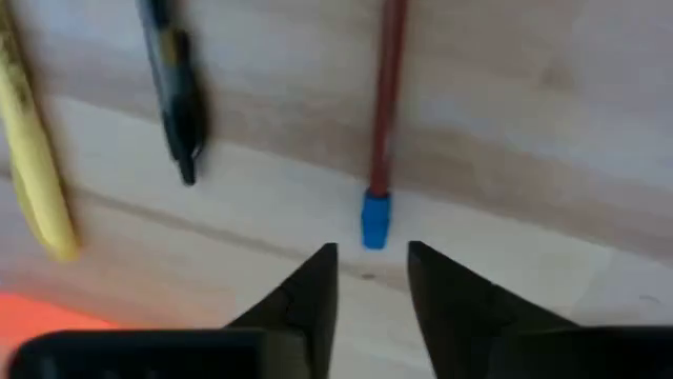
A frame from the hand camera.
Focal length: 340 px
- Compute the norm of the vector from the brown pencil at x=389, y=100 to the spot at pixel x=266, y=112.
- 1.7 in.
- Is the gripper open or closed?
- The gripper is open.
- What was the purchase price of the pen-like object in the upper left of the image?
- The photo cannot show its price.
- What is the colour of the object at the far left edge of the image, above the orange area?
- The object at the far left edge is yellow.
